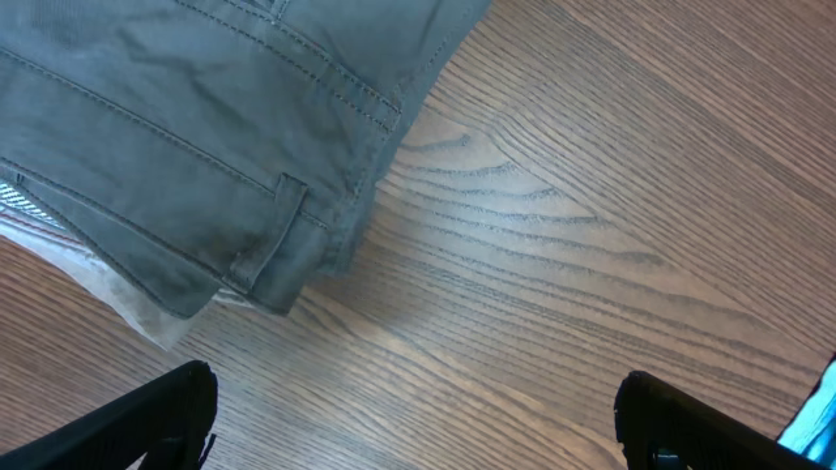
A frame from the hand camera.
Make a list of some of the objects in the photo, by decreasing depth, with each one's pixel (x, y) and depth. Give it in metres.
1. white cloth: [39, 235]; 0.208 m
2. gray folded pants: [197, 148]; 0.155 m

